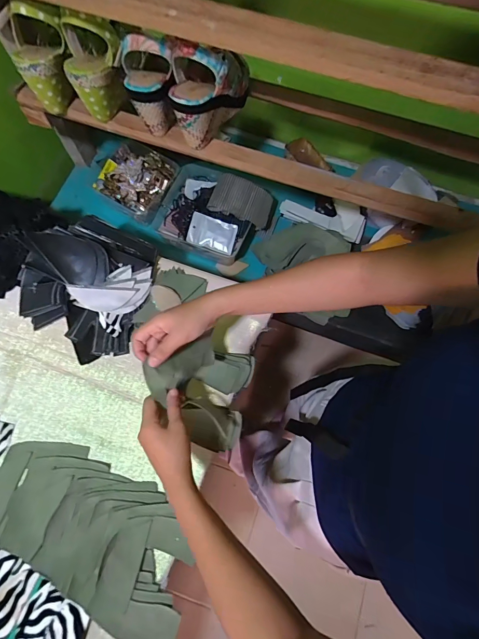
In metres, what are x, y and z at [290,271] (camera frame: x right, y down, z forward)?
(0.065, -0.061, 0.431)

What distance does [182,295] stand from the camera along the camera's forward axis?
587 millimetres

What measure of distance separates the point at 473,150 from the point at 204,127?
0.471 metres

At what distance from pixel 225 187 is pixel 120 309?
0.341 metres

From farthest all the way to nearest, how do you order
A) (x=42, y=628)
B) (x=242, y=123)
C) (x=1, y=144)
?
(x=242, y=123) → (x=1, y=144) → (x=42, y=628)

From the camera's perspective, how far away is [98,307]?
21.97 inches

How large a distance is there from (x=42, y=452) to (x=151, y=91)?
1.863 feet

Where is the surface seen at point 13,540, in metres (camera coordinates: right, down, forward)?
(-0.326, 0.319, 0.493)

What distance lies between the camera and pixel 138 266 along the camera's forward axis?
0.575 meters

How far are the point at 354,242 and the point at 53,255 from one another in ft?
1.967

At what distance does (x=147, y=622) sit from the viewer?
466mm

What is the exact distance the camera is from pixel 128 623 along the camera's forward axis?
0.460 m

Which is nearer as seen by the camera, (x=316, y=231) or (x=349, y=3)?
(x=349, y=3)

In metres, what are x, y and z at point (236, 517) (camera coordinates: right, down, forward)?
(-0.010, 0.659, 1.136)

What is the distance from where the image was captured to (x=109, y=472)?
0.529 metres

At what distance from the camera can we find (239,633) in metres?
0.304

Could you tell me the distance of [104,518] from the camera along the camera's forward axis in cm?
50.2

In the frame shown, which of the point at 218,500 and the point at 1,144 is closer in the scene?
the point at 1,144

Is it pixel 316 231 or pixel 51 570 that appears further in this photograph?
pixel 316 231

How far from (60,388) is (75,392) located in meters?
0.026

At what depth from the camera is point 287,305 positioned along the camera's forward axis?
440 mm

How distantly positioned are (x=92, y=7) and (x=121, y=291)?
0.366 m

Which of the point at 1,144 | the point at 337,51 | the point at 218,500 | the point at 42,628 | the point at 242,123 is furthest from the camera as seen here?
the point at 218,500
